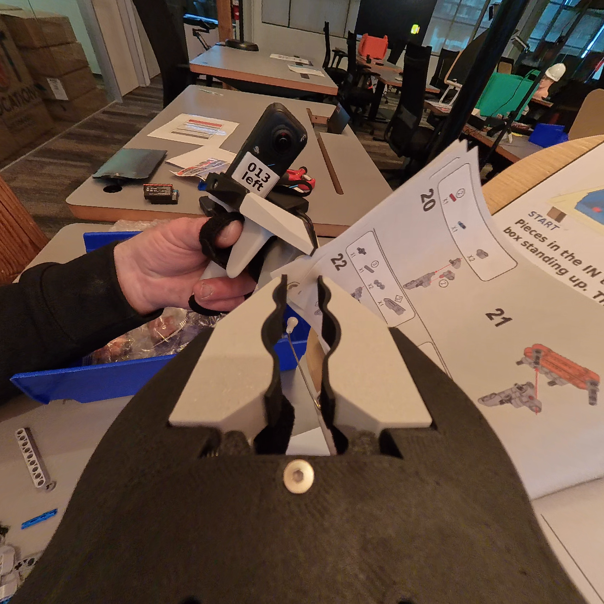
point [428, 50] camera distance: 1640 mm
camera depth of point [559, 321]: 115 mm
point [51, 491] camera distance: 249 mm
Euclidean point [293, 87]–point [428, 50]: 1042 mm
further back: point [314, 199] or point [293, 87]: point [293, 87]
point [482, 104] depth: 2132 mm
